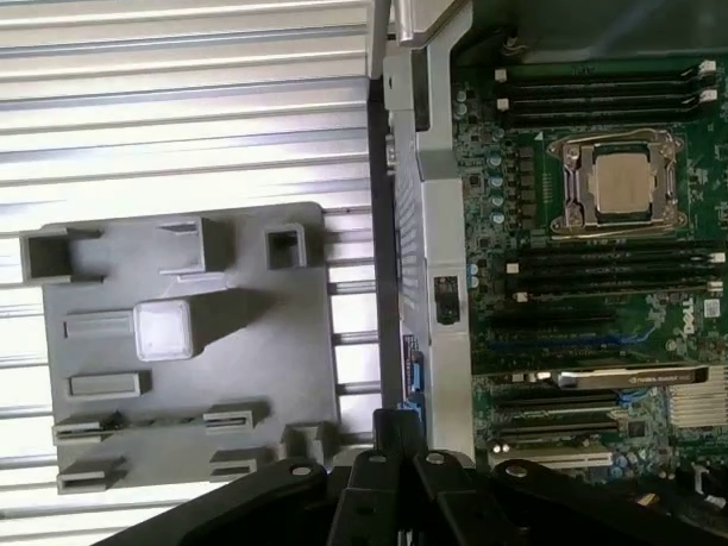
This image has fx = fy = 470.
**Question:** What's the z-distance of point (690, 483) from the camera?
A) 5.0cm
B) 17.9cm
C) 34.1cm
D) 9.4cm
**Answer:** C) 34.1cm

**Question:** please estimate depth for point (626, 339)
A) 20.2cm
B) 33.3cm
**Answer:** B) 33.3cm

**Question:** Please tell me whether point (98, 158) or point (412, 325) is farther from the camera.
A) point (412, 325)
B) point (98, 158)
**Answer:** B) point (98, 158)

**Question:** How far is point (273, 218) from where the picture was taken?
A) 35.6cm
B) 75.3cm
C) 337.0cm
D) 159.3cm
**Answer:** A) 35.6cm

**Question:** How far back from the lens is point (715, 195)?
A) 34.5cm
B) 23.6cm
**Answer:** A) 34.5cm

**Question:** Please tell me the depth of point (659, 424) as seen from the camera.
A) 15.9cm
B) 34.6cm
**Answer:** B) 34.6cm

